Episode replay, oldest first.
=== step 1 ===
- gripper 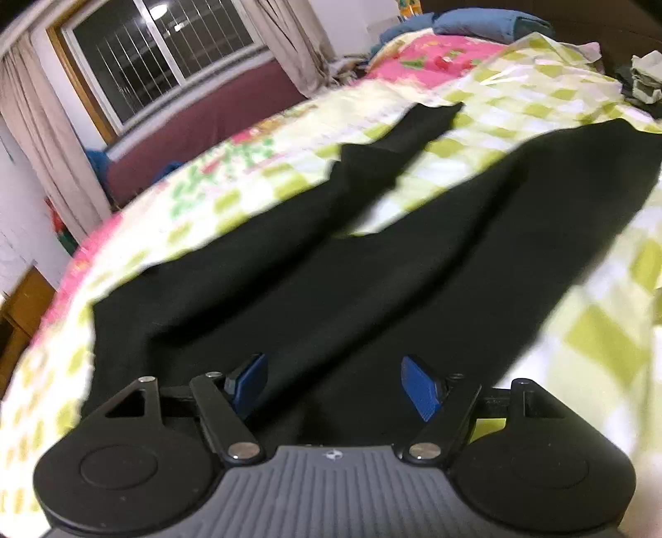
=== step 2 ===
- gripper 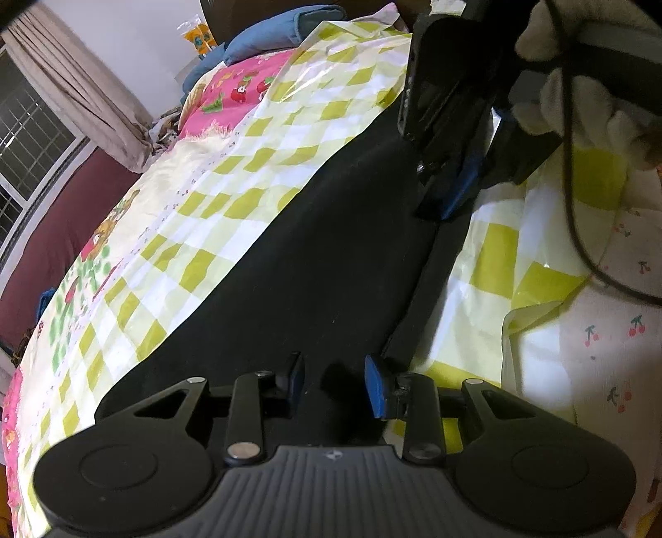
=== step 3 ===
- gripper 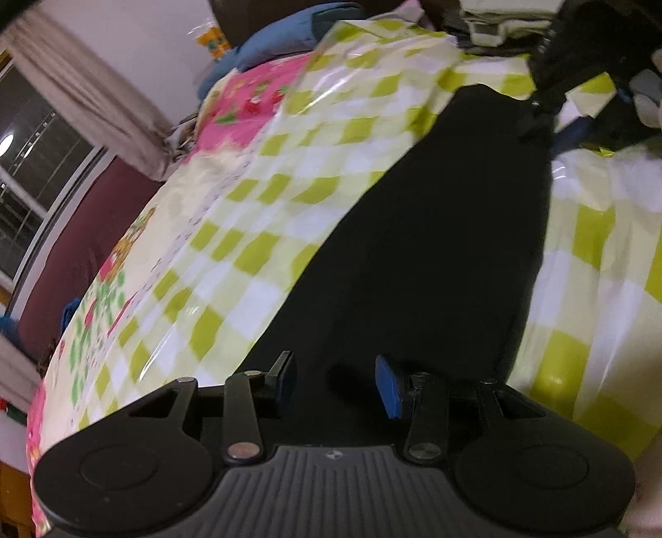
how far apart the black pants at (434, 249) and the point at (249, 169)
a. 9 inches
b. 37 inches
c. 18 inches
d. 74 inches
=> c
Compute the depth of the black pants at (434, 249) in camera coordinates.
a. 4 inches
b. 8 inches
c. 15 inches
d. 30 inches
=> b
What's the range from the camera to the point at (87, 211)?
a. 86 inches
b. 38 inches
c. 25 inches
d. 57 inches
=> d
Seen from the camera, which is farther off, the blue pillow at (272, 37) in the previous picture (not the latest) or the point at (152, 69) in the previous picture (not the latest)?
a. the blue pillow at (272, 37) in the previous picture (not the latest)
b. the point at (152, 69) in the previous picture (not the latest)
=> b
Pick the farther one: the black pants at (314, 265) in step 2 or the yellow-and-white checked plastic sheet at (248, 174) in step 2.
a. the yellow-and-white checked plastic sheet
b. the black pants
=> a
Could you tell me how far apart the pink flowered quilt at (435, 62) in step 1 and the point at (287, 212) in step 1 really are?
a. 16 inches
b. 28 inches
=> b
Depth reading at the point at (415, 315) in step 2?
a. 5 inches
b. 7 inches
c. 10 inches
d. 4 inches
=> b
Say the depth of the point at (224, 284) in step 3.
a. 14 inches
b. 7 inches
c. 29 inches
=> a
